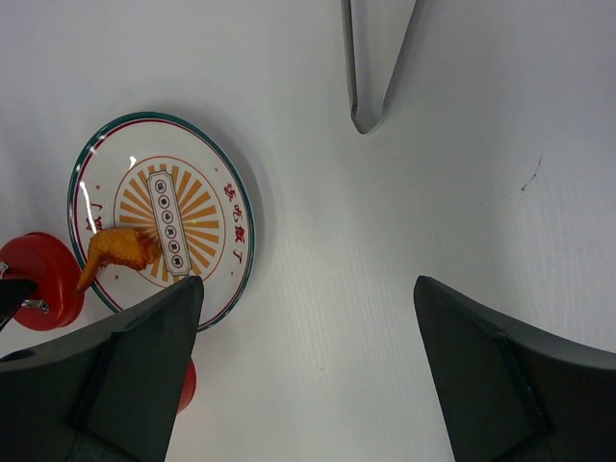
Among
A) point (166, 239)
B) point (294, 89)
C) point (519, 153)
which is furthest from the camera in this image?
point (166, 239)

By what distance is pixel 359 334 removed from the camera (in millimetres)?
312

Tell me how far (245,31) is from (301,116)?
0.268 ft

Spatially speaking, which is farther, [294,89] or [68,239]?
[68,239]

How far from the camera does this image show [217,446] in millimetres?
384

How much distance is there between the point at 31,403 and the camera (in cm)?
5.9

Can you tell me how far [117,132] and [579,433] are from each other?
367mm

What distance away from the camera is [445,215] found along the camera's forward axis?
274mm

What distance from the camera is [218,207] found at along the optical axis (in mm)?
326

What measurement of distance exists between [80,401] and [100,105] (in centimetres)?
35.4

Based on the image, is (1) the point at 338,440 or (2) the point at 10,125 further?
(2) the point at 10,125

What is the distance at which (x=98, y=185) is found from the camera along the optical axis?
0.355 metres

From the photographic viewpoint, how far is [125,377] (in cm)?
8.8

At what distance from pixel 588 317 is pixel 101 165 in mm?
415

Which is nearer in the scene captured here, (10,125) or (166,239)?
(166,239)

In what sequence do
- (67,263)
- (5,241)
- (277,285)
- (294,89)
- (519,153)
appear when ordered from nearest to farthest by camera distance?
(519,153)
(294,89)
(277,285)
(67,263)
(5,241)

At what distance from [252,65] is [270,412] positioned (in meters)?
0.308

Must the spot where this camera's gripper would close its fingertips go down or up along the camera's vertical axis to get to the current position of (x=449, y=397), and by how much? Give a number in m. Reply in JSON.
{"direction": "down", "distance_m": 0.030}

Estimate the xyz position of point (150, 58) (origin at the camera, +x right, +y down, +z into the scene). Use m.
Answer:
(-0.140, -0.154, 0.325)

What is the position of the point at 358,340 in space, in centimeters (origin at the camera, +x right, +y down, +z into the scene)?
(3.9, 8.7, 31.4)

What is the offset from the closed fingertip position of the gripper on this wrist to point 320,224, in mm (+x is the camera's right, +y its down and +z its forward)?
(8, -28, 156)

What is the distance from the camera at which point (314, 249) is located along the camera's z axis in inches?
12.23

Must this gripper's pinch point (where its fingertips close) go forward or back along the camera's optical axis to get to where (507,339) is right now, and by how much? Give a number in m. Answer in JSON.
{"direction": "back", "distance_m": 0.065}

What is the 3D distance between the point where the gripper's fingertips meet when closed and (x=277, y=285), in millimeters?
182

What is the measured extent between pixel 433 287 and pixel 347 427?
0.255 m

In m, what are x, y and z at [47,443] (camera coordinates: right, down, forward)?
(-0.046, 0.036, 0.065)

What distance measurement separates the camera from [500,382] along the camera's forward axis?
0.271 ft
